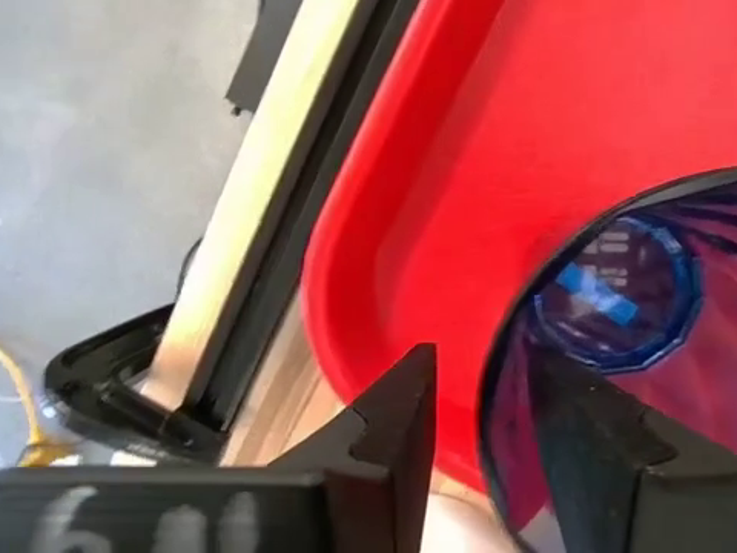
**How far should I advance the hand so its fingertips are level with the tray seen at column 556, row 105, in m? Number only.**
0.09

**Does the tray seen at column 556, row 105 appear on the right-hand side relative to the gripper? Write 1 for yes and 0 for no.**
1

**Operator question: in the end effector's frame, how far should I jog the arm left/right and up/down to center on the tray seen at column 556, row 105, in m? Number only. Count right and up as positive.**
[0.03, 0.05]

